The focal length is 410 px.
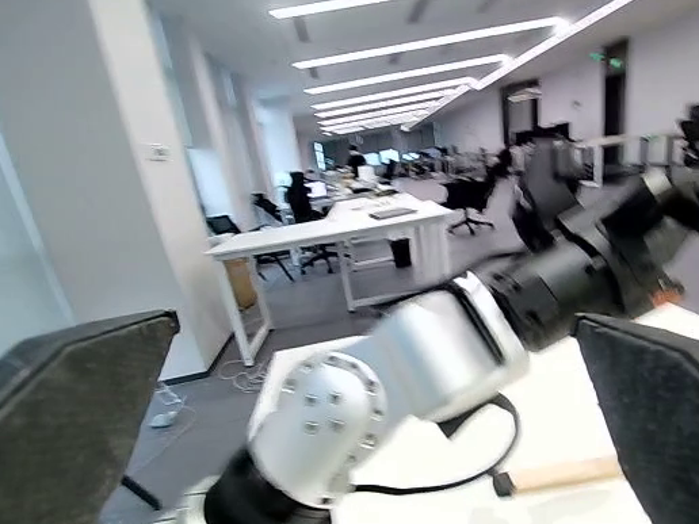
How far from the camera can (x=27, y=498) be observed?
6.6 centimetres

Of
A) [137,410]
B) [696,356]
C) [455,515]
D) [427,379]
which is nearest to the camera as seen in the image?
[696,356]

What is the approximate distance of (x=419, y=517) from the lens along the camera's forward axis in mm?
400

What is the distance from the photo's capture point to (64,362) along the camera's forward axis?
0.073m

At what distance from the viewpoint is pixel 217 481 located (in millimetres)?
236

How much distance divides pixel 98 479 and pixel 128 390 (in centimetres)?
1.7

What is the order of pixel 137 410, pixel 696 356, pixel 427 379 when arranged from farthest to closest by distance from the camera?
1. pixel 427 379
2. pixel 137 410
3. pixel 696 356

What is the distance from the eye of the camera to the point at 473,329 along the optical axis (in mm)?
210

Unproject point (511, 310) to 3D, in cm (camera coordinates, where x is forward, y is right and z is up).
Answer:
(21.1, 8.6, -2.6)

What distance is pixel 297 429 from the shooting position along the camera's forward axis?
21.1 centimetres

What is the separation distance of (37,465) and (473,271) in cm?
20.7

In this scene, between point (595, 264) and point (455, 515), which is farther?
point (455, 515)

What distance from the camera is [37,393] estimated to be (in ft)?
0.225

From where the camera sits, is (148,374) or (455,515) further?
(455,515)

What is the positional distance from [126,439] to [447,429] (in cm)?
17.7

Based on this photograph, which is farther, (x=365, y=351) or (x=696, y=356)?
(x=365, y=351)

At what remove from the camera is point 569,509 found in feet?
1.220

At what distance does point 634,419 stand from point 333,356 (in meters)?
0.166

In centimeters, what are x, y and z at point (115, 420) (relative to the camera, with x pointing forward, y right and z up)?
(8.3, -4.6, -3.2)

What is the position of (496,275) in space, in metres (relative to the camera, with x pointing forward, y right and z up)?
(0.229, 0.084, -0.008)

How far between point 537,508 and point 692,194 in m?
0.333

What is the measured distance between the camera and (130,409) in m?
0.086

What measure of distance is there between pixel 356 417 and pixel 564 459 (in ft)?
1.153
